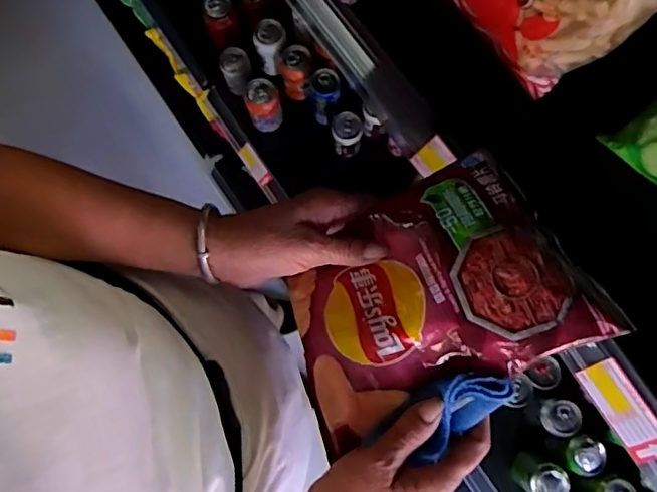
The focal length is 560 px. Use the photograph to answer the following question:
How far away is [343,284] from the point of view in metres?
0.42

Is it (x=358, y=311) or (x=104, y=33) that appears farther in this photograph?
(x=104, y=33)

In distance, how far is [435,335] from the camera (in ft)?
1.23

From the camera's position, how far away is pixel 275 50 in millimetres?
1034

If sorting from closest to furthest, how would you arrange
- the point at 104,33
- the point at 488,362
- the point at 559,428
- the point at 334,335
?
1. the point at 488,362
2. the point at 334,335
3. the point at 559,428
4. the point at 104,33

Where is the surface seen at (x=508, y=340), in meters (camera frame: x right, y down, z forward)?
(0.116, 0.061, 0.363)

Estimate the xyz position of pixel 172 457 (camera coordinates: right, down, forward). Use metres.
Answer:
(-0.094, 0.127, 0.339)

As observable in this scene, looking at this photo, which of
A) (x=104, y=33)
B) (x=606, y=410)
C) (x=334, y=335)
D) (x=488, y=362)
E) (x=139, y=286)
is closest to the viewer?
(x=488, y=362)

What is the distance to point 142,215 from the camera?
0.39 meters

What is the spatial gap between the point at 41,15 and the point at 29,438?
171.0 cm

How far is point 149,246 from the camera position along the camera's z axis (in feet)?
1.31

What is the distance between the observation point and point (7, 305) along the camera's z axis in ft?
0.82

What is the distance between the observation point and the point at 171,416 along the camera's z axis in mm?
352

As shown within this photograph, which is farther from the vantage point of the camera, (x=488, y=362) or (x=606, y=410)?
(x=606, y=410)

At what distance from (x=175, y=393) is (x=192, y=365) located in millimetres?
25

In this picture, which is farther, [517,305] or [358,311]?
[358,311]

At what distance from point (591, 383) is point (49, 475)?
443 mm

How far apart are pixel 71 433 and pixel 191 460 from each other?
0.11 m

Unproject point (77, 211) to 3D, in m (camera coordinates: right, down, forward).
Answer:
(-0.172, -0.024, 0.387)

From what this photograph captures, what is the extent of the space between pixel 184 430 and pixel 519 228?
25.6 cm

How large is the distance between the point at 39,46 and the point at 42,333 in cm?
167.5

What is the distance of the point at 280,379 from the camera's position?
1.540 ft

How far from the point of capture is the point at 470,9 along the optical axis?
537mm
